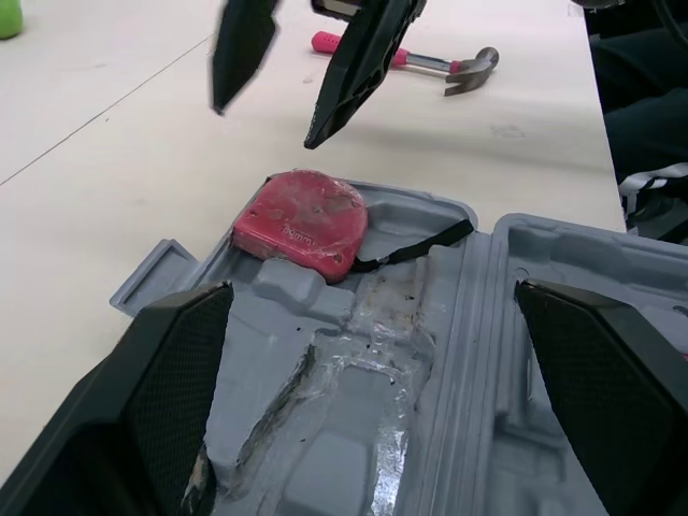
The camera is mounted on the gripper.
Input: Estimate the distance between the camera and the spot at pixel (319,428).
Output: Roughly 168 mm.
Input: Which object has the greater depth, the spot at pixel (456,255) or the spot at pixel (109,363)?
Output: The spot at pixel (456,255), I'd say.
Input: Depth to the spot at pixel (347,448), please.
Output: Its depth is about 160 mm.
